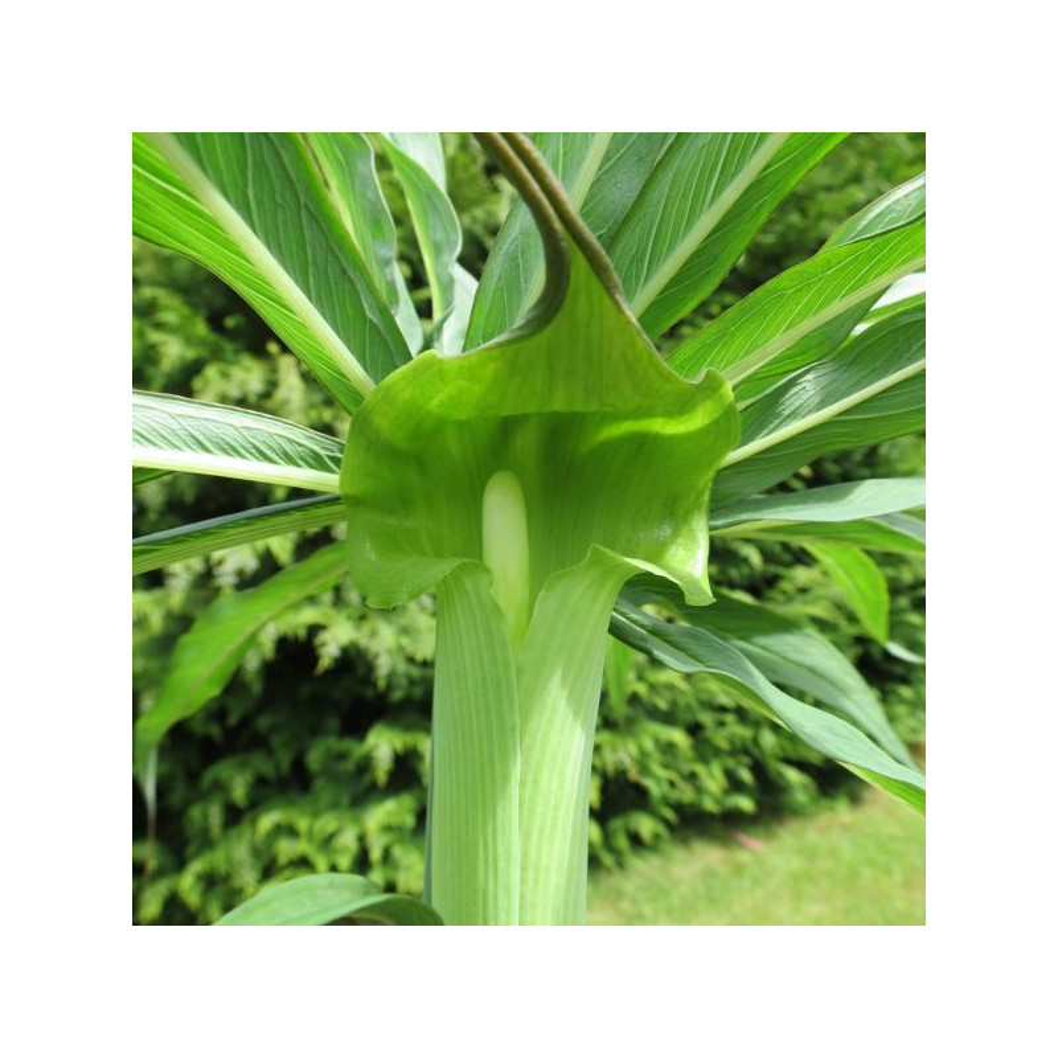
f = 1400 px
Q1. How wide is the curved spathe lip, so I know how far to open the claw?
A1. approximately 5.9cm

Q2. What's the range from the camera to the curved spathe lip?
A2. approximately 21.7cm

